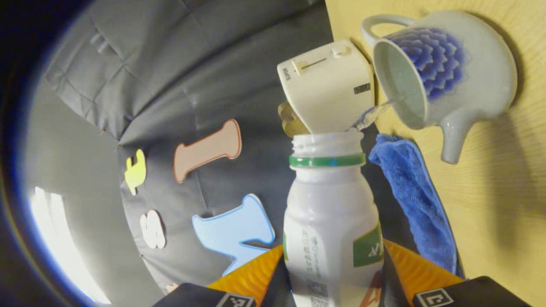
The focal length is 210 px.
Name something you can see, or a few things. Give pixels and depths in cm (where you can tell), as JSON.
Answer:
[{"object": "white water bottle", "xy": [329, 234]}, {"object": "lidless white teapot", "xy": [471, 73], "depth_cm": 5.7}]

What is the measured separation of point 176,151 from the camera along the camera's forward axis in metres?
0.80

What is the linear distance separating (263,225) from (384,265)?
51.3 cm

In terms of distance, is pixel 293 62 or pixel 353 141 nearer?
pixel 353 141

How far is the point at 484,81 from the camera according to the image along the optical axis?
0.06m

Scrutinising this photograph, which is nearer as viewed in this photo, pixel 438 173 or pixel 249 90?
pixel 438 173

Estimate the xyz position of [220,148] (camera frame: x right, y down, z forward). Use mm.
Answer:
(-184, -17, 712)

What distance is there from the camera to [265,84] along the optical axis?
729mm

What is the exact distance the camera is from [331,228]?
0.09 meters

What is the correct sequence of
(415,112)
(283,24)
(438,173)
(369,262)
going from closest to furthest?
(369,262) < (415,112) < (438,173) < (283,24)

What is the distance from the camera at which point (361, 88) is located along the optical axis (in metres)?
0.35

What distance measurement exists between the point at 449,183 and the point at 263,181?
0.48 meters

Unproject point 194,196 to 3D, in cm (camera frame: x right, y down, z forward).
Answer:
(-28.8, 16.8, 69.7)

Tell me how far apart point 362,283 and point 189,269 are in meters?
0.81

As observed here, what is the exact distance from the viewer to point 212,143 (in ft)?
2.40

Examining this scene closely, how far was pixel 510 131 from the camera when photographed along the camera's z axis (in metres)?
0.07

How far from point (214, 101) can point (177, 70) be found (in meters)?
0.30

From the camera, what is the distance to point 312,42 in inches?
26.01
